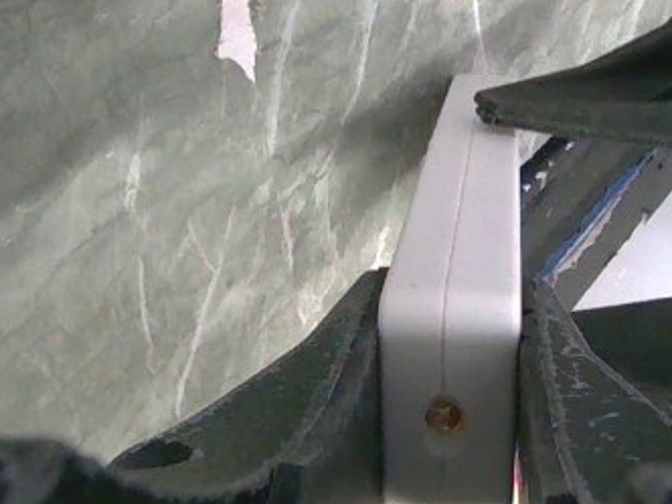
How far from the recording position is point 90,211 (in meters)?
0.168

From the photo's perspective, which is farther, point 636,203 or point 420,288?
point 636,203

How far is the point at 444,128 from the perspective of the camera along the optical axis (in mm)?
184

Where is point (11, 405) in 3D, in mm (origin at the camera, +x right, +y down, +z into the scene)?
(-58, 28, 176)

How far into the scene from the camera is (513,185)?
0.155m

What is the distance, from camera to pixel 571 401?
0.291 feet

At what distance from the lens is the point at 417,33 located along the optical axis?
8.78 inches

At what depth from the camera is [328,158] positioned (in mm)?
218

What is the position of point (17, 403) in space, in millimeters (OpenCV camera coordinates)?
(-57, 28, 176)

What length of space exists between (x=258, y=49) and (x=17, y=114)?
52 millimetres

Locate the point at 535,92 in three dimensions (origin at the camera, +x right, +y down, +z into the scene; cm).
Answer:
(4.4, -3.5, 18.6)

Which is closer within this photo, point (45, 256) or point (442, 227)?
point (442, 227)

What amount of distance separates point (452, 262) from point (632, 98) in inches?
2.92

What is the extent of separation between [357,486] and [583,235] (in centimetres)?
30.7

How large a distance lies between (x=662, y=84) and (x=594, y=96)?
18mm

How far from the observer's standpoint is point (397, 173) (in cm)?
24.6

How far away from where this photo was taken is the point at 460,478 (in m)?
0.121

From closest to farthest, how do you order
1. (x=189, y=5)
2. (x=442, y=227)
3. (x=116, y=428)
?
(x=442, y=227) → (x=189, y=5) → (x=116, y=428)

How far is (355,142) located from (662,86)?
3.11 inches

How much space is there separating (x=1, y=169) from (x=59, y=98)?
0.047 feet

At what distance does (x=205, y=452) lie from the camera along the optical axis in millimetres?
79

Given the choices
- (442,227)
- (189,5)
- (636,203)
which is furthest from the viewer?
(636,203)

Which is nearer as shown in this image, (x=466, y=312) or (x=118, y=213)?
(x=466, y=312)
